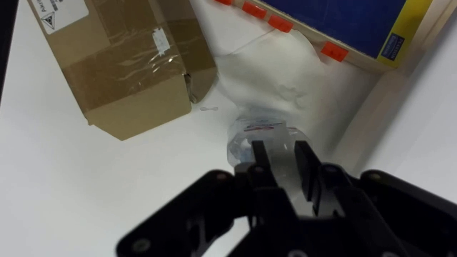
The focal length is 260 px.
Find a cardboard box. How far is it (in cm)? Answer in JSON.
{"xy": [129, 46], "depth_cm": 25.3}
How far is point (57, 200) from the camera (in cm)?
33.8
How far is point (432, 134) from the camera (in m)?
0.217
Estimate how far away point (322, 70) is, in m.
0.315
